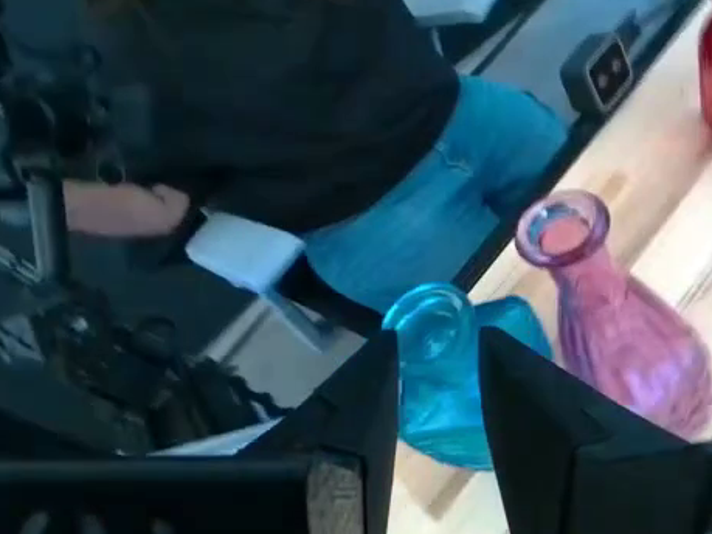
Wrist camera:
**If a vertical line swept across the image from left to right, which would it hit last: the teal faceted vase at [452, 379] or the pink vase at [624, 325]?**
the pink vase

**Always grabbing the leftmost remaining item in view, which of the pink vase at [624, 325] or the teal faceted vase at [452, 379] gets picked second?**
the pink vase

